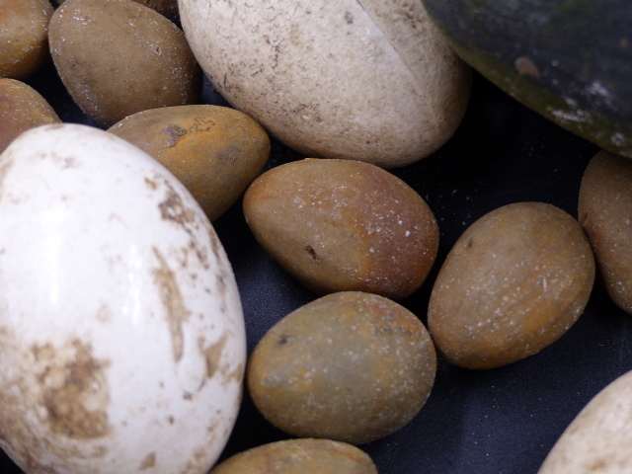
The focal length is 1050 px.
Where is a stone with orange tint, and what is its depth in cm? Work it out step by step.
Position in the image: (343, 227)
Opposite edges: (244, 196), (435, 255)
Apparent size = √((435 - 244)² + (255 - 196)²) = 200 px
True size ≈ 5.6 cm
Distance from the camera = focal length × true size / apparent size = 1050 × 5.6 / 200 = 29.4 cm
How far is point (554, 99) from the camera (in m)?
0.264
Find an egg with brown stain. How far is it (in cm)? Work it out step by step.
Position in the image: (202, 148)
Opposite edges: (123, 118), (260, 172)
Apparent size = √((260 - 123)² + (172 - 118)²) = 147 px
True size ≈ 4.2 cm
Distance from the camera = focal length × true size / apparent size = 1050 × 4.2 / 147 = 30.0 cm
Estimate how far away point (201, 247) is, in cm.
26.7
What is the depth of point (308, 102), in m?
0.301
